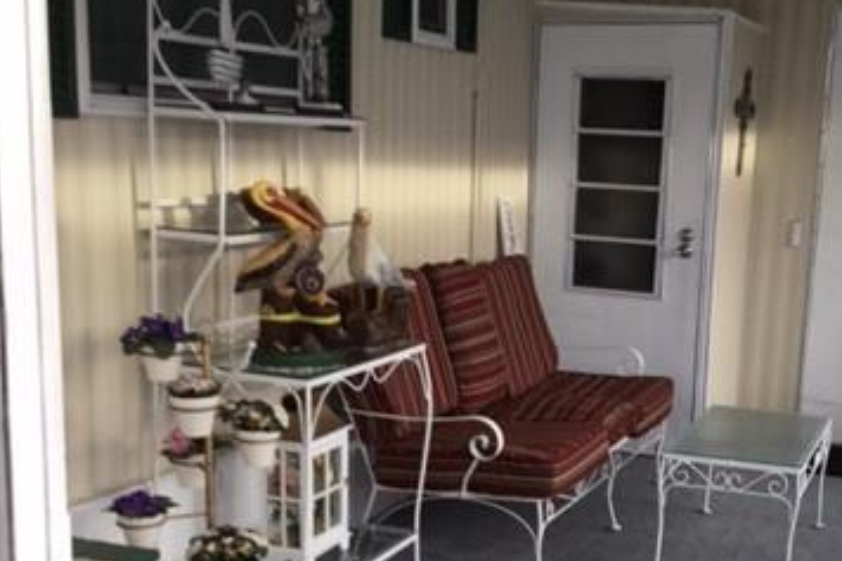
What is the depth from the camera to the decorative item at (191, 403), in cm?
330.8
